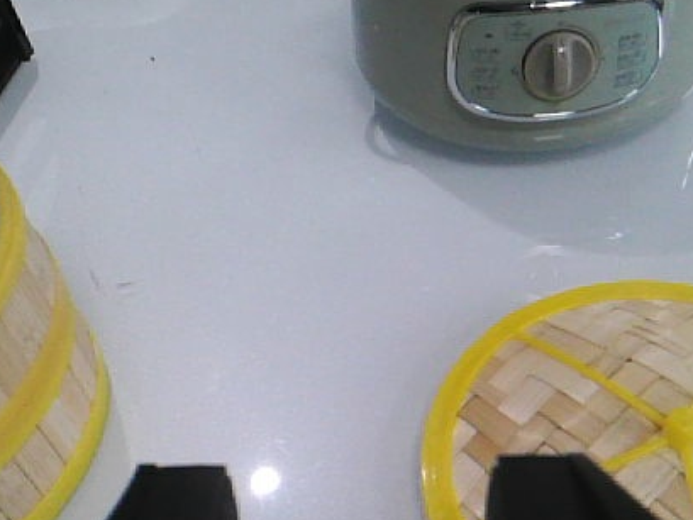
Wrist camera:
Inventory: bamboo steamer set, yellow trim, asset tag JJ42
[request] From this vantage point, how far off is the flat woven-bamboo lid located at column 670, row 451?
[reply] 35.2 cm
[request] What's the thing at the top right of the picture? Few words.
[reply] grey-green appliance with a dial
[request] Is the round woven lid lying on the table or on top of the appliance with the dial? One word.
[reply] Table
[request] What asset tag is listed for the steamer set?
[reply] JJ42
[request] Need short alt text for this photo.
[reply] Bamboo steamer parts and an appliance on a white table
